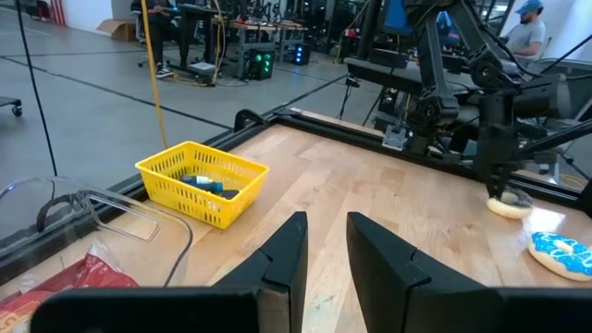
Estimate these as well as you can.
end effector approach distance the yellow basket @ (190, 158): 14.4 inches.
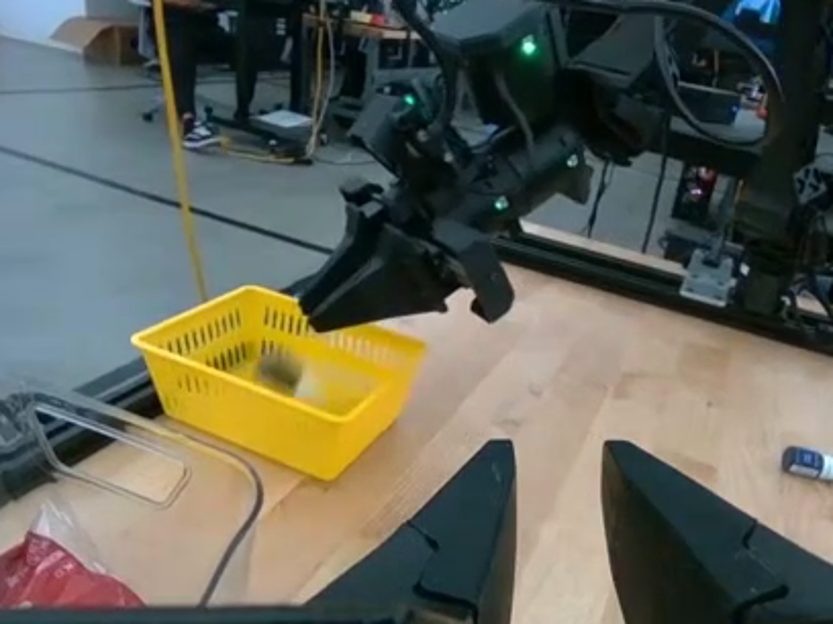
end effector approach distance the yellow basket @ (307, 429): 9.2 inches.
